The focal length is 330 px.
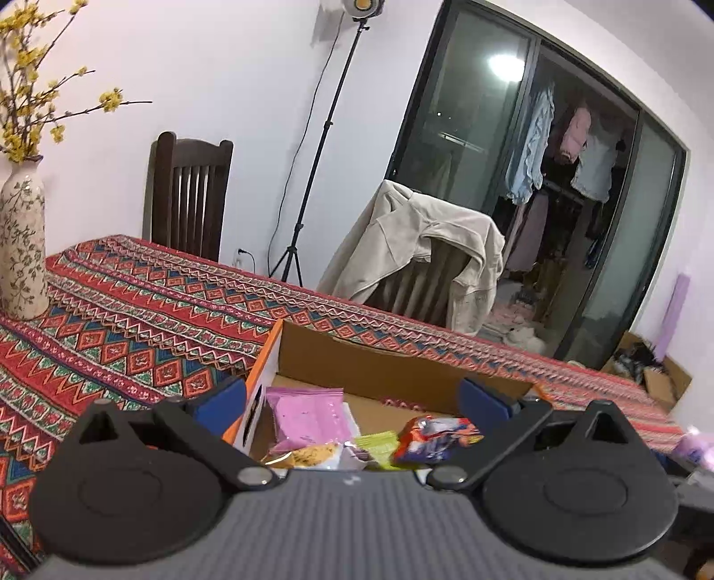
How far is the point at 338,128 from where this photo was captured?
1588 mm

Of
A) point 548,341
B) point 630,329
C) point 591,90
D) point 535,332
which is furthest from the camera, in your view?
point 535,332

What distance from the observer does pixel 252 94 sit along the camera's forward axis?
0.987 meters

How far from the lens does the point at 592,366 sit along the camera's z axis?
2.296m

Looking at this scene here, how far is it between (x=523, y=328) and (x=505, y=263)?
0.678 metres

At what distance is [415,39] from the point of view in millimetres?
1450

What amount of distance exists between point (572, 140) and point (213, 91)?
8.411ft

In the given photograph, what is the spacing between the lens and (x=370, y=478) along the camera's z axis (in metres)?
0.060

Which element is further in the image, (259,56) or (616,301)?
(616,301)

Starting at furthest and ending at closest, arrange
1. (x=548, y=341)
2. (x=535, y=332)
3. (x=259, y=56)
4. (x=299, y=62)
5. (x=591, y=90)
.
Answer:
(x=535, y=332) → (x=548, y=341) → (x=591, y=90) → (x=299, y=62) → (x=259, y=56)

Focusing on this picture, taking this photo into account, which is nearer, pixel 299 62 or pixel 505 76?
pixel 299 62

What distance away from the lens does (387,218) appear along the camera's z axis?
109.8 centimetres

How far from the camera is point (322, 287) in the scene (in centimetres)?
124.6

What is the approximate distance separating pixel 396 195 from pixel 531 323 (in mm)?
2989

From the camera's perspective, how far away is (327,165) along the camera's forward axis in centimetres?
165.7

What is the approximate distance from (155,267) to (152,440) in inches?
20.79

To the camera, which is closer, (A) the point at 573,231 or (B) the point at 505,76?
(B) the point at 505,76

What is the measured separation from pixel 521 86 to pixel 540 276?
257.7 centimetres

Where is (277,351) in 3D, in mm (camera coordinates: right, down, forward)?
(-80, 57, 345)

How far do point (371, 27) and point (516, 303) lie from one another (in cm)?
325.0

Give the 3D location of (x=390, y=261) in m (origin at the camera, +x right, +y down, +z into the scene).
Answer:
(0.125, -0.120, 1.117)

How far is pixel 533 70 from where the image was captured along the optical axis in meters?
1.510

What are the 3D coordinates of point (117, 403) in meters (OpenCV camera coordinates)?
(-0.217, 0.098, 0.240)
